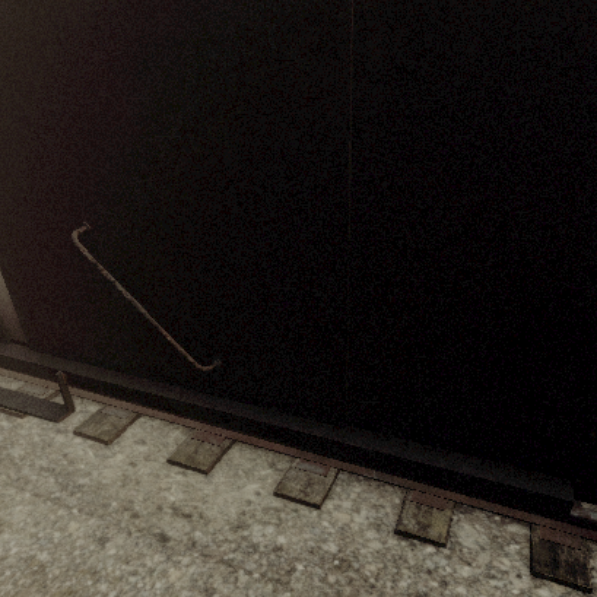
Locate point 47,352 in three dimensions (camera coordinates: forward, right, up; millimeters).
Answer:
(3577, -1734, -396)

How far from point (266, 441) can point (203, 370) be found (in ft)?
5.68

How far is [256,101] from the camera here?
2.10 metres

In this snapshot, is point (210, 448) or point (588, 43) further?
point (210, 448)

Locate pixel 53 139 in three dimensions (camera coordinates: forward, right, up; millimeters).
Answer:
(2686, -1250, 823)

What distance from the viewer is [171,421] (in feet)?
15.2

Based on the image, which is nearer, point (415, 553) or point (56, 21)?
point (56, 21)

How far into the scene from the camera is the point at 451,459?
95.4 inches

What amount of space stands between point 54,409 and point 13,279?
36.8 inches

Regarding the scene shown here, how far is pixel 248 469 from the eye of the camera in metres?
4.11

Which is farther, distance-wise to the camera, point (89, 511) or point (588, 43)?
point (89, 511)

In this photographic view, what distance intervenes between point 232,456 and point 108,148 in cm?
279

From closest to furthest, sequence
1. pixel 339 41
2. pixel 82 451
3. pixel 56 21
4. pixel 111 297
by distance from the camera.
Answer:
pixel 339 41, pixel 56 21, pixel 111 297, pixel 82 451

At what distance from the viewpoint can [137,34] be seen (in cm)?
221

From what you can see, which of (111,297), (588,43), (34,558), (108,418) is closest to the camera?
(588,43)

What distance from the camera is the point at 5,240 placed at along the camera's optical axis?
10.6 ft

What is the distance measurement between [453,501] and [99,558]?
271cm

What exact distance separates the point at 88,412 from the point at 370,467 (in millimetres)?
2885

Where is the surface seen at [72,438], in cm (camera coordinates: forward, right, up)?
(462, -204, -132)

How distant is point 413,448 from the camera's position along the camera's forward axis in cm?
251

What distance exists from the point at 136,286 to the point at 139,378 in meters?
0.71

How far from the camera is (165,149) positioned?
2.41m

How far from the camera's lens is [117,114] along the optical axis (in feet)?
8.01
